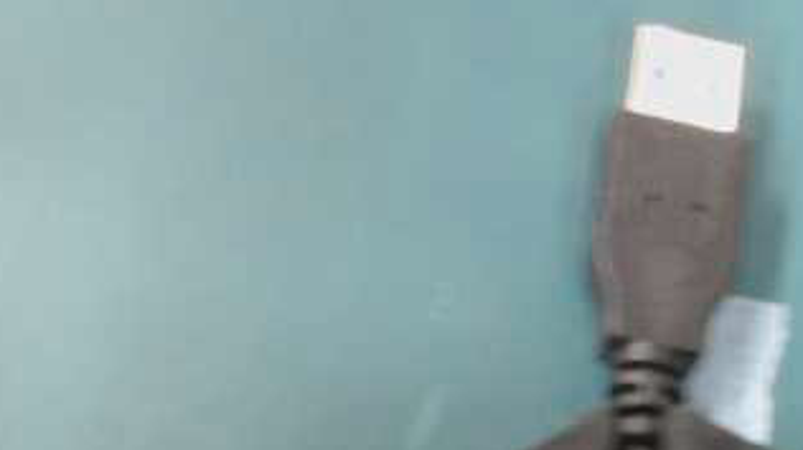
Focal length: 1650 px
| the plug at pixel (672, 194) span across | 1.4 centimetres |
